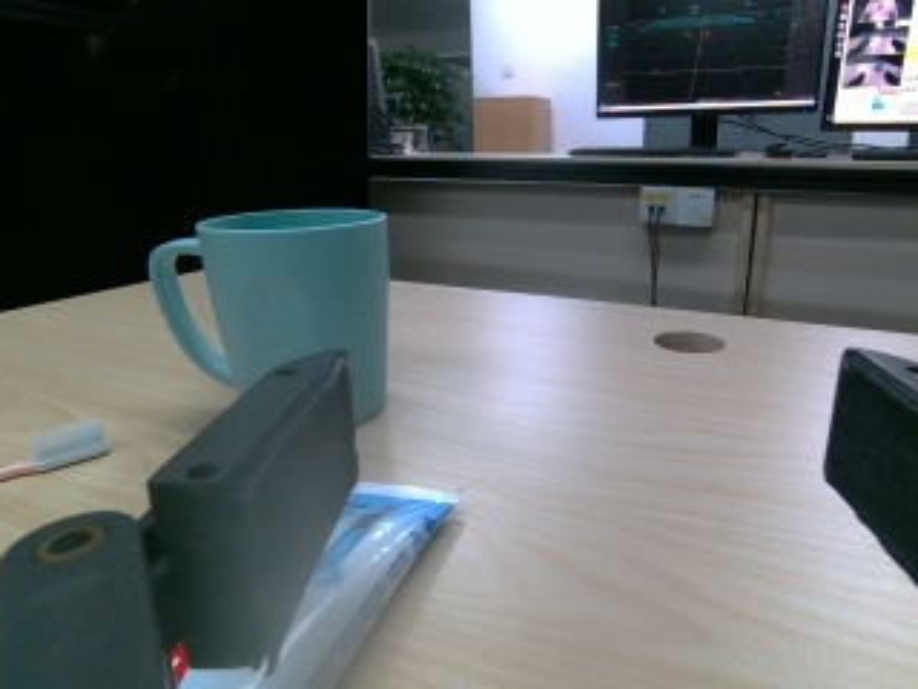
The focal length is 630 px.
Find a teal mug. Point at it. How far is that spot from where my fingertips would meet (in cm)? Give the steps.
Where the fingertips would meet: pixel (587, 380), depth ≈ 11.2 cm
Teal mug: pixel (291, 262), depth ≈ 26.6 cm
Forward = object depth - fingertip depth = 26.6 - 11.2 = 15.4 cm
Right of the fingertips ≈ -11.4 cm
Down from the fingertips ≈ -4.1 cm
Total distance = √(forward² + right² + down²) = √(15.4² + (-11.4)² + (-4.1)²) = 19.6 cm
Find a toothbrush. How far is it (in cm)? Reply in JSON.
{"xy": [67, 443], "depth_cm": 29.5}
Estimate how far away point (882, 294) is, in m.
1.360
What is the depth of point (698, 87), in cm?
167.3
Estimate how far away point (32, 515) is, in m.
0.238
